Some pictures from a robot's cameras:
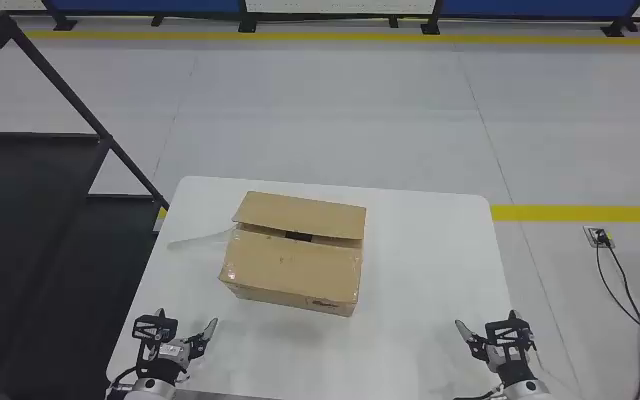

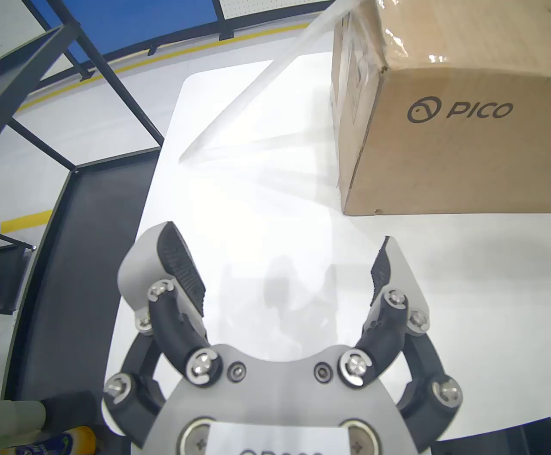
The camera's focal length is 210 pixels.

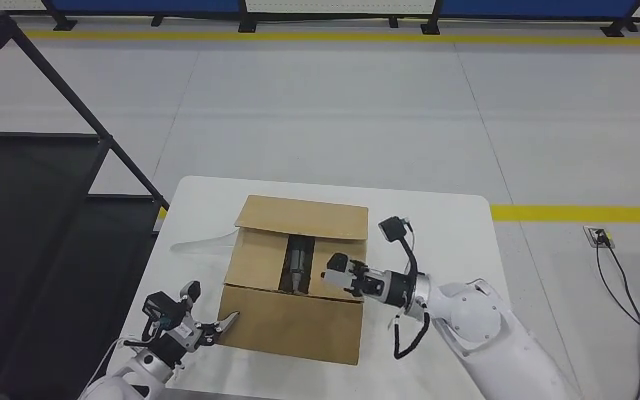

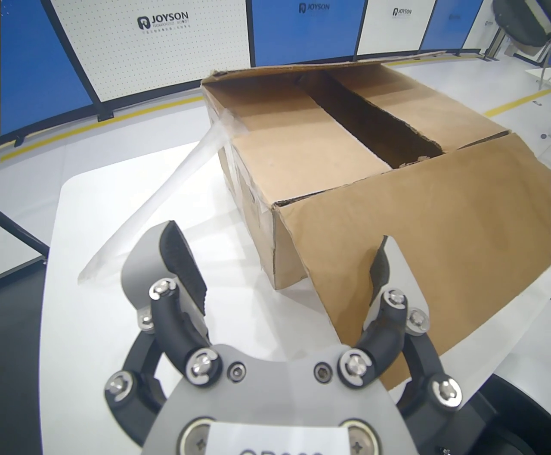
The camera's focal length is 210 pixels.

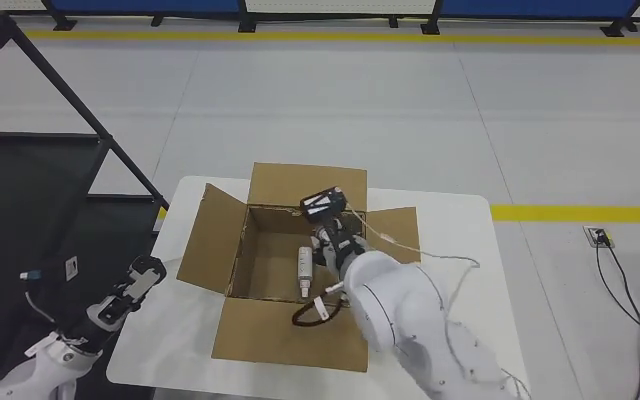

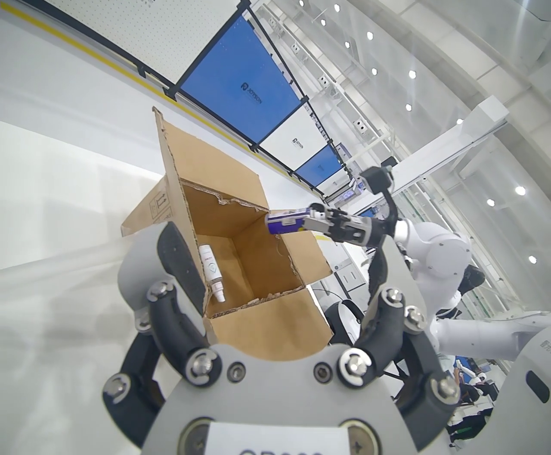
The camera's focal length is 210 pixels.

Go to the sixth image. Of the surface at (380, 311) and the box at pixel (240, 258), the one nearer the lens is the surface at (380, 311).
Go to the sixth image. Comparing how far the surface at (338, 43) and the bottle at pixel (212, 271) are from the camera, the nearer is the bottle at pixel (212, 271).
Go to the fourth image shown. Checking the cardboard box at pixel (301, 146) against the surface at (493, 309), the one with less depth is the surface at (493, 309).
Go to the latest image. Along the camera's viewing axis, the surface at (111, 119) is 135.3 centimetres out.
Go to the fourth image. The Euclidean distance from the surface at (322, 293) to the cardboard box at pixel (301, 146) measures 13.6 centimetres.
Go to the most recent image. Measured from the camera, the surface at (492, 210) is 480.1 centimetres away.
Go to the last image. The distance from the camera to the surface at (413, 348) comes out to 7.5 centimetres.
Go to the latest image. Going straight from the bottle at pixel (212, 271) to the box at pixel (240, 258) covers 15.2 centimetres.
